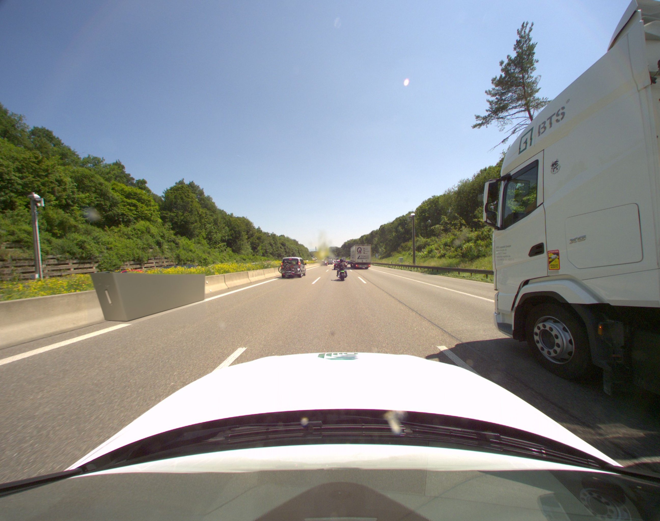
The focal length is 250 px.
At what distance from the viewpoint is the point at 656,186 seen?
6.94 feet

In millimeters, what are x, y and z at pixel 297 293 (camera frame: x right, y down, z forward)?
(-1722, 1573, 11374)

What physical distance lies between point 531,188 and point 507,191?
11.5 inches

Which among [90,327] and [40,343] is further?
[90,327]

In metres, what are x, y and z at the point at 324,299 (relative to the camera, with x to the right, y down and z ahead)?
(-0.39, 1.57, 9.84)

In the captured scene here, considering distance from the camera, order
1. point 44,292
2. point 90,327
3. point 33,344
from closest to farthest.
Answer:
1. point 33,344
2. point 44,292
3. point 90,327

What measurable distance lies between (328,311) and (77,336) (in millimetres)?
5625

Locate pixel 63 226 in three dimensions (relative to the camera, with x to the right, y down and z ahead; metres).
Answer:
(-30.22, -3.62, 27.48)

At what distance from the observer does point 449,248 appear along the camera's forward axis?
35016 mm

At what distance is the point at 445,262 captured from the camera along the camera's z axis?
2981cm

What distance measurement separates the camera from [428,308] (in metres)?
7.46

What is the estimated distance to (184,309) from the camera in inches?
315

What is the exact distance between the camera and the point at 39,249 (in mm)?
21562

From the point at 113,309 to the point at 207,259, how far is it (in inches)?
2060

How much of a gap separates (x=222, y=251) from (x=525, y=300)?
78204 mm

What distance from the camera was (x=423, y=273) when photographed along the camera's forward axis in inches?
1004

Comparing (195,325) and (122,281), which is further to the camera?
(122,281)

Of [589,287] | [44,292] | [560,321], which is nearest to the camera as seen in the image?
[589,287]

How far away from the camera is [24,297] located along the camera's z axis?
5131 millimetres

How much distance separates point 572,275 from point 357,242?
3662 centimetres

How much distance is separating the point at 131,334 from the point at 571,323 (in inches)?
299

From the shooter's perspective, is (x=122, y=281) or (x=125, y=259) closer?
(x=122, y=281)

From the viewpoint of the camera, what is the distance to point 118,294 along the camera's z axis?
707 cm
